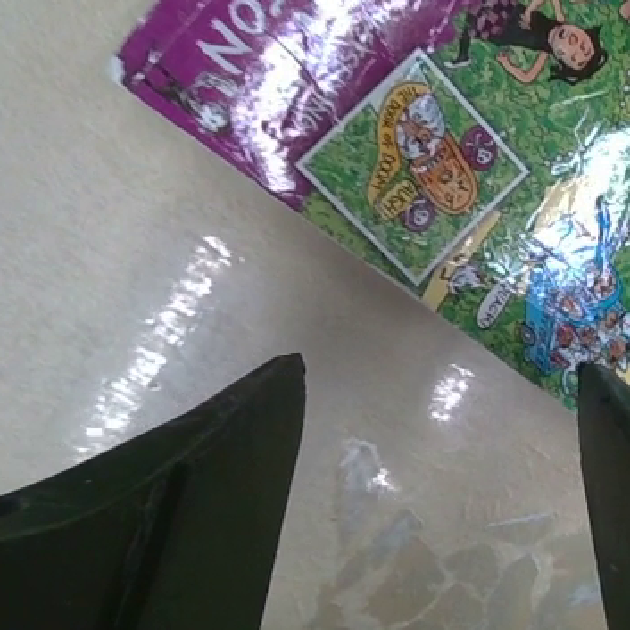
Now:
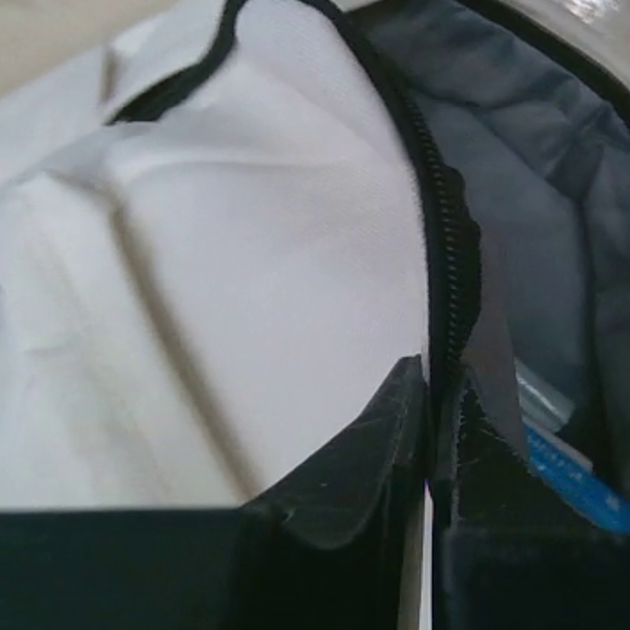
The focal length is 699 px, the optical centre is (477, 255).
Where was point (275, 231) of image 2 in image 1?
out of view
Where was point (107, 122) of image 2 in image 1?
out of view
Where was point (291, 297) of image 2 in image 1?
out of view
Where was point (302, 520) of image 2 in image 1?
on the gripper
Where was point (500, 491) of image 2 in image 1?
on the gripper
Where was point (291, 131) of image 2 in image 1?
out of view
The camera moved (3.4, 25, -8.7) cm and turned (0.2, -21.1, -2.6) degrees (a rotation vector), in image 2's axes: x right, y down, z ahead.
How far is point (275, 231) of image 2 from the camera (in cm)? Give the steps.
Match in image 1: out of view, so can't triangulate
Depth by eye: about 21.1 cm
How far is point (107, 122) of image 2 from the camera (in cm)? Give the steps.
Match in image 1: out of view, so can't triangulate
Depth by eye: about 27.1 cm
